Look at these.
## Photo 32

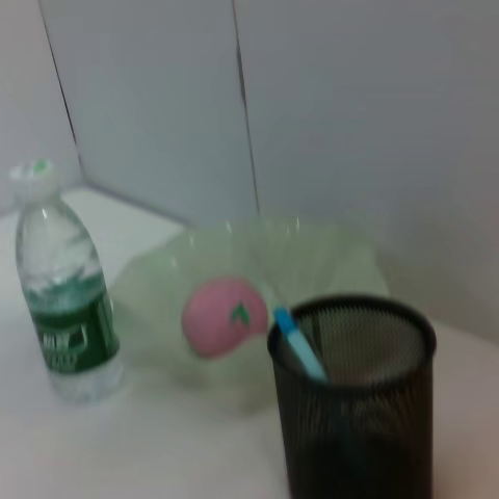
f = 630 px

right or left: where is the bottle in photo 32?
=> left
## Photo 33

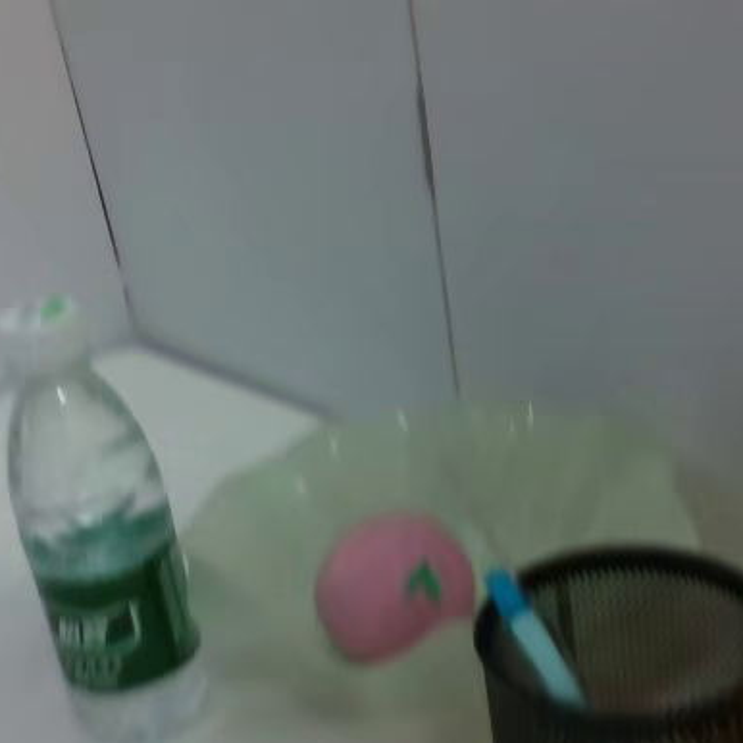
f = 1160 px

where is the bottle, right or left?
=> left
